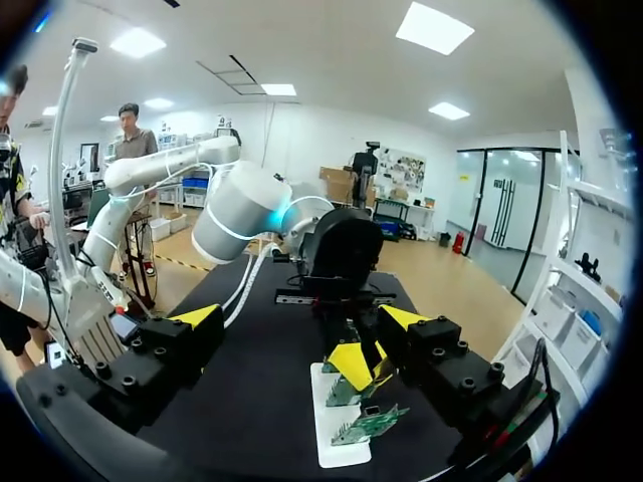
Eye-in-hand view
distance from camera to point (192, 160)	1.9 feet
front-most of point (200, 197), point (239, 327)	Point (239, 327)
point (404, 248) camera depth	11.8 feet
